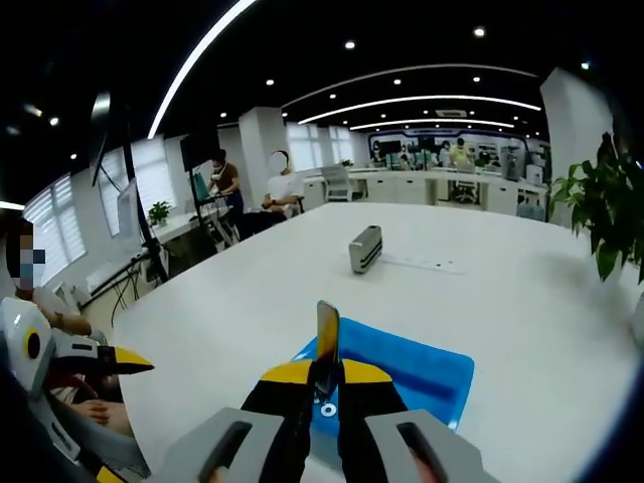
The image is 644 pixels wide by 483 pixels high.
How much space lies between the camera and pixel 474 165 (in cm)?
330.1

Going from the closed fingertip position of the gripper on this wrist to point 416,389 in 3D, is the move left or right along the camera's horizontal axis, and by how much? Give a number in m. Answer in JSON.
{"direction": "right", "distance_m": 0.095}

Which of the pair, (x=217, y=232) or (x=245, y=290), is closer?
(x=245, y=290)

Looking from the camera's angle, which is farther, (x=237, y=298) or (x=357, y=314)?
(x=237, y=298)

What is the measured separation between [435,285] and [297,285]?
27.2 centimetres

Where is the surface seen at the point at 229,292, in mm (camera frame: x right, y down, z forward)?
(-214, 81, 440)

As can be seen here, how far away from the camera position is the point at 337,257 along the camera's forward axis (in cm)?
52.9

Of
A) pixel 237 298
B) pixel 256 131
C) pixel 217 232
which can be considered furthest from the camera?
pixel 256 131

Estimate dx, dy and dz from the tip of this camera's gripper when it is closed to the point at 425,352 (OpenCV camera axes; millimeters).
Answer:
(97, 36, 57)

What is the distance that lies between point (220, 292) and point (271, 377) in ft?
1.411

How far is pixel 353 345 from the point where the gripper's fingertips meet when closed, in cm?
12.8

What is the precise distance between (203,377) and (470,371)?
325 mm

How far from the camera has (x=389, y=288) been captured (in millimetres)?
375

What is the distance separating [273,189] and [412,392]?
2.390m

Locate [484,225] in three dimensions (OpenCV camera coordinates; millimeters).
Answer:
(548, -104, 576)

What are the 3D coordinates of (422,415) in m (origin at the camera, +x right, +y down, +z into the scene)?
(0.031, 0.051, 0.049)

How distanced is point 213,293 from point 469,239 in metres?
0.683

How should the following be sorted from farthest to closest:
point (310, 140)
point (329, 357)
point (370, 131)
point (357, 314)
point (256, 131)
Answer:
1. point (370, 131)
2. point (310, 140)
3. point (256, 131)
4. point (357, 314)
5. point (329, 357)

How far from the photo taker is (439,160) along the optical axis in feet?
14.147

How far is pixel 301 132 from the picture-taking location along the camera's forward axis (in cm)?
499.6

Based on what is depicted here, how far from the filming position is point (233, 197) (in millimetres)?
2305

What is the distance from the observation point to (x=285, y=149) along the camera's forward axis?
378.3cm

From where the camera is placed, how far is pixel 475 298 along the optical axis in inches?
11.63

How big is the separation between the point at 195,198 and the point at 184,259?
3.196ft

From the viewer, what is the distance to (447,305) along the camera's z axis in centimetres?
30.0

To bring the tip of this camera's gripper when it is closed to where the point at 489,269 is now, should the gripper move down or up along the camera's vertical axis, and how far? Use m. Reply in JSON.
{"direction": "up", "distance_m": 0.034}

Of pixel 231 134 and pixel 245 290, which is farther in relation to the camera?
pixel 231 134
